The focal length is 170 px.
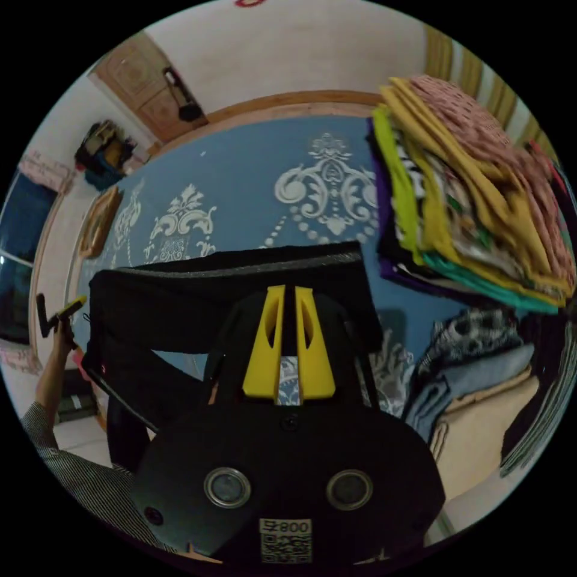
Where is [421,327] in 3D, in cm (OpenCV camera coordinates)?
(19.6, 4.9, 19.7)

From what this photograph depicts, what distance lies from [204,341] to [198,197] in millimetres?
310

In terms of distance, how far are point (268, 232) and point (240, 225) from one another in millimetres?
58

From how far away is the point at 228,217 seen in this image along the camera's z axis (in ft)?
0.945

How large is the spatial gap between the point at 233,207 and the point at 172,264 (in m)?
0.169

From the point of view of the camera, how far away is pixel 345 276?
0.228 meters

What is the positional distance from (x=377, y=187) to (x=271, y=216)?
18.3 cm

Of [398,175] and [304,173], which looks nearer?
[398,175]

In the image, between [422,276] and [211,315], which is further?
[211,315]

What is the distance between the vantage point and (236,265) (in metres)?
0.263

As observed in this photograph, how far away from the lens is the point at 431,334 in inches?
7.52

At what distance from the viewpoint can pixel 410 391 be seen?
0.589 ft

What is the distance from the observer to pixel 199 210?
30.8 cm

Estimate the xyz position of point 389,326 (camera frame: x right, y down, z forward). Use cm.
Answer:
(14.3, 4.5, 20.8)

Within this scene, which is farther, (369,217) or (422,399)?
(369,217)

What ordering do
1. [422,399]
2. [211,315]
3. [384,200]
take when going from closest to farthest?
[422,399] → [384,200] → [211,315]

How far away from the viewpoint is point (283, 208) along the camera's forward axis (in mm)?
267

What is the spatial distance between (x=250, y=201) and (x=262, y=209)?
34 mm

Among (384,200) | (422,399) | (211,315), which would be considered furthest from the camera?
(211,315)

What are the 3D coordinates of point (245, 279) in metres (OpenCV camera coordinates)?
(-0.065, -0.022, 0.256)

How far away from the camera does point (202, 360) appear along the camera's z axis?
256mm

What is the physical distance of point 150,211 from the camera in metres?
0.353

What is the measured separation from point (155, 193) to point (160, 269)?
29.3 cm
